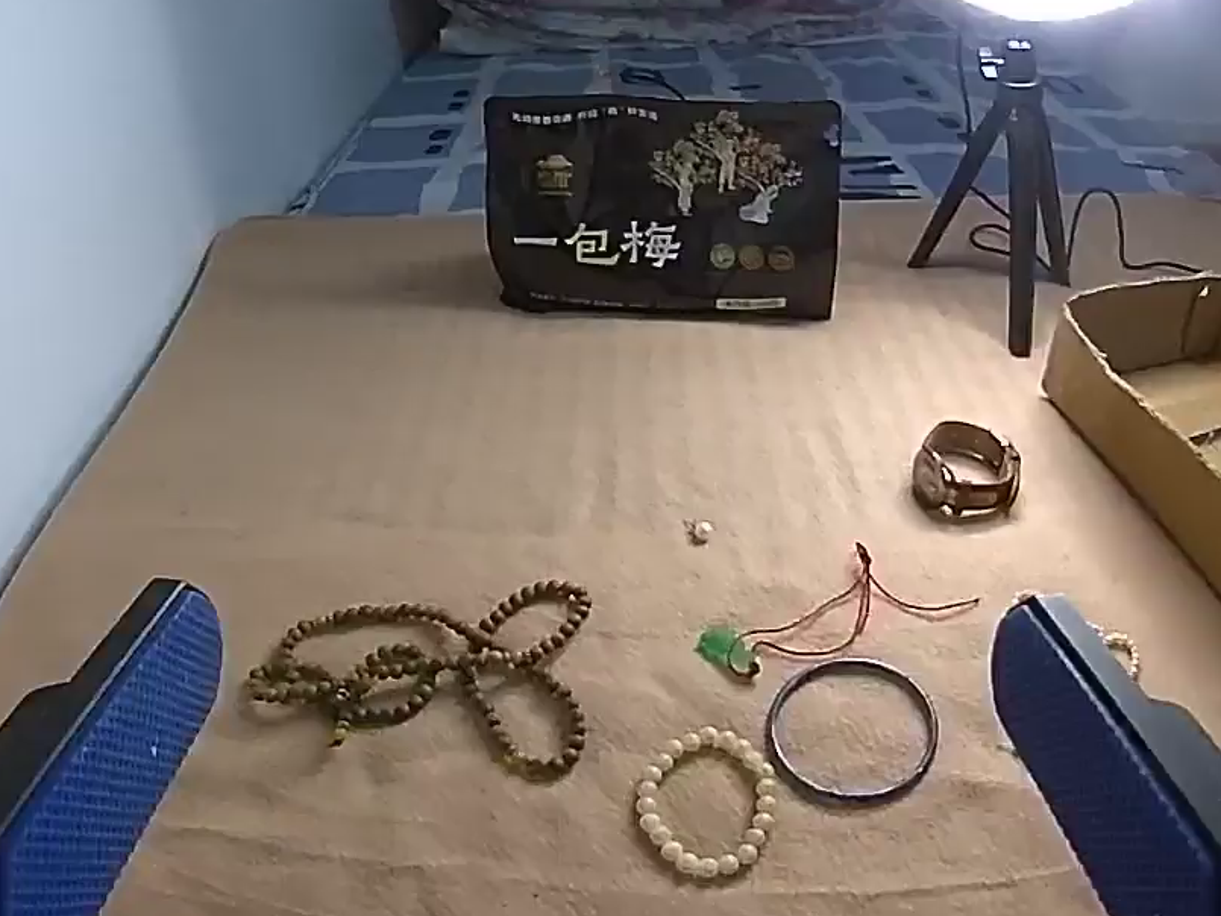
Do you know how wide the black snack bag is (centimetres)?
~14.5 cm
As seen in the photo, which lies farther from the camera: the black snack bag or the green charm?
The black snack bag
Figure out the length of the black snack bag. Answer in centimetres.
~23.6 cm
